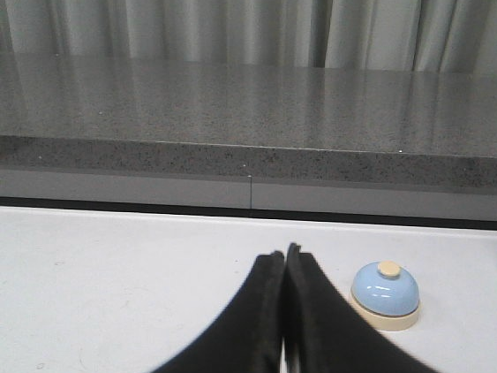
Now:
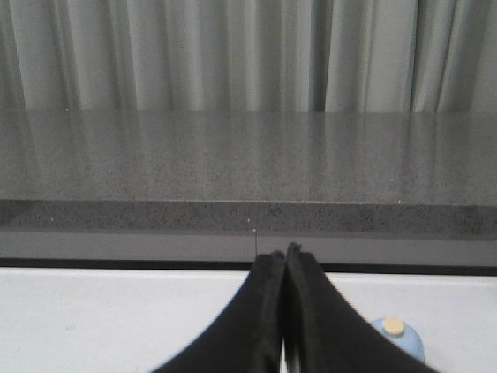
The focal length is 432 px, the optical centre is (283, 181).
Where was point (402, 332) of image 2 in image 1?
[398, 275]
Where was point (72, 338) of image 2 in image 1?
[61, 274]
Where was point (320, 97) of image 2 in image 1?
[320, 53]
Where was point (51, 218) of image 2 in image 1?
[39, 156]
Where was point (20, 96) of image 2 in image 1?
[8, 40]
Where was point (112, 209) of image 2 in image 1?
[103, 148]
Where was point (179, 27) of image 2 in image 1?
out of view
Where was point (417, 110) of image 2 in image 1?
[419, 70]
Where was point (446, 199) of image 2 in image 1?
[448, 150]
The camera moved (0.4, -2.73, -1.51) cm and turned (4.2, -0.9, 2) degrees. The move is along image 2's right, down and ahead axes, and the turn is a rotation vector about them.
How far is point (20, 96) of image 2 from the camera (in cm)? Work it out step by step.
In image 1: (8, 40)
Lens distortion: small
With the camera's turn undone = (8, 40) rotated by (-4.2, 0.9, -2) degrees = (19, 85)
Parallax in y = 85 − 96 = -11 px
Pixels from centre = 85 − 181 = -96 px
Depth = (focal length × move down − pixels from centre × move ahead) ÷ parallax = (432 × (-2.73) − (-96) × (-1.51)) ÷ (-11) = (-1179.36 − 144.96) ÷ (-11) = -1324.32 ÷ (-11) = 120.4 cm
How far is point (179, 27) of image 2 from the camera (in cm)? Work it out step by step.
In image 1: out of view, so can't triangulate
Depth ≈ 110.0 cm
